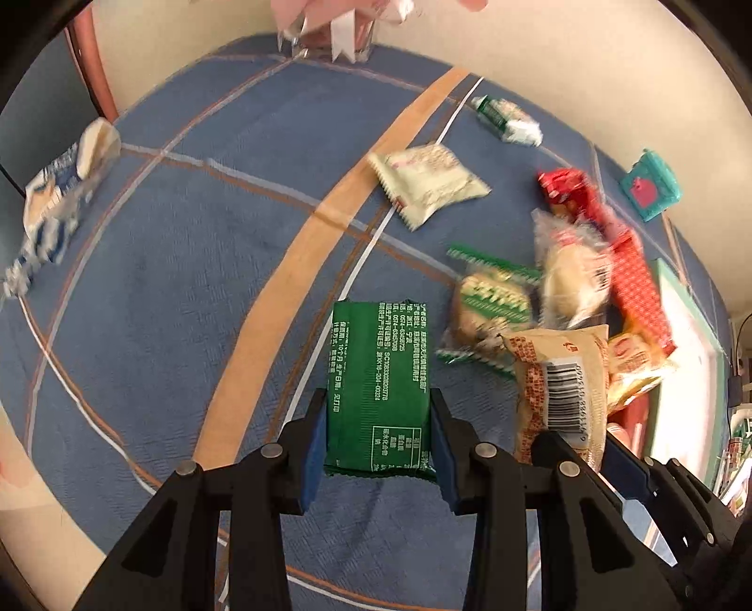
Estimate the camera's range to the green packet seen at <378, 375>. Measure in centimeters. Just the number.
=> 11.0
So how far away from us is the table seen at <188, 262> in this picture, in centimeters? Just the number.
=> 13.2
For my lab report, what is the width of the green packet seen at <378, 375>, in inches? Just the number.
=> 1.6
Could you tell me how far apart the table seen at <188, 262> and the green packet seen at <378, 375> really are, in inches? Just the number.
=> 4.7
